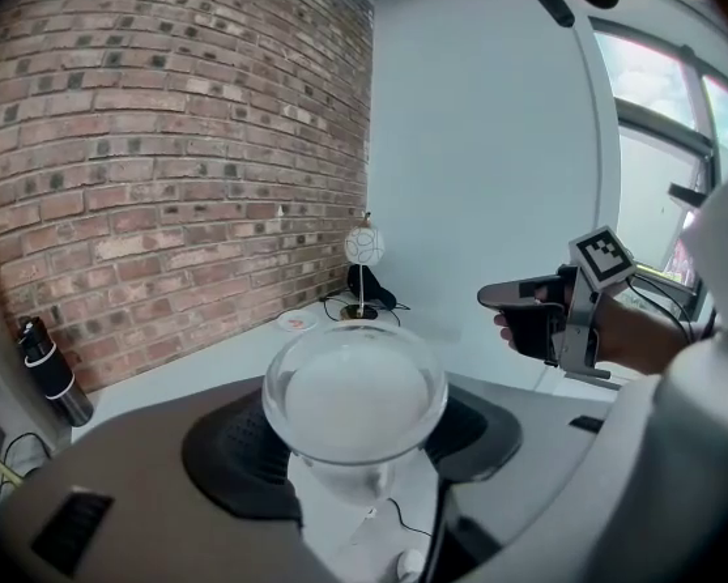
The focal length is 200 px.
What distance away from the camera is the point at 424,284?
0.951 meters

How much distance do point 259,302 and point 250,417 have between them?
0.658m

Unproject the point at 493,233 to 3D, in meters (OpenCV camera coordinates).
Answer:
(0.544, -0.236, 0.724)

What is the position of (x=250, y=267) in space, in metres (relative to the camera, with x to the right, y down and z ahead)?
(-0.370, -0.076, 0.582)

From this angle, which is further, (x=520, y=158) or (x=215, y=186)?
(x=520, y=158)

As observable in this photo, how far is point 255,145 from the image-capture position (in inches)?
18.00

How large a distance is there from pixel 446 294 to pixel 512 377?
0.541 metres

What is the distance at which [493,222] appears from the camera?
71.1 centimetres

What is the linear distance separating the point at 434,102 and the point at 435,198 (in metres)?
0.468

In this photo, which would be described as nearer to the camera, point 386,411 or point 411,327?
point 386,411

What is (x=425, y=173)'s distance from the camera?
0.796 metres

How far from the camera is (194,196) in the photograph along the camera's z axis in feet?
1.232

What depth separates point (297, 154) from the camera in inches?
23.08

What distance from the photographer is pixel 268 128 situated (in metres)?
0.466

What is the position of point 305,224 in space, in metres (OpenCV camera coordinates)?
(-0.228, -0.261, 0.718)

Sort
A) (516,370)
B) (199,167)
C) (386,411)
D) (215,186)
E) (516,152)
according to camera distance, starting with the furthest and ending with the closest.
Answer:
(516,370) → (516,152) → (215,186) → (199,167) → (386,411)

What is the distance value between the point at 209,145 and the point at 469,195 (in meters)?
0.940

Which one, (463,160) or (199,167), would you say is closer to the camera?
(199,167)

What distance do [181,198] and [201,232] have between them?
10.6 cm

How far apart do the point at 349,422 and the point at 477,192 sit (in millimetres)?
926

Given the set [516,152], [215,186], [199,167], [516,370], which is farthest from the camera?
[516,370]

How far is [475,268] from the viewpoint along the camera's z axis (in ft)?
2.640

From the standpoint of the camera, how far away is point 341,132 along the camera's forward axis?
0.713 m
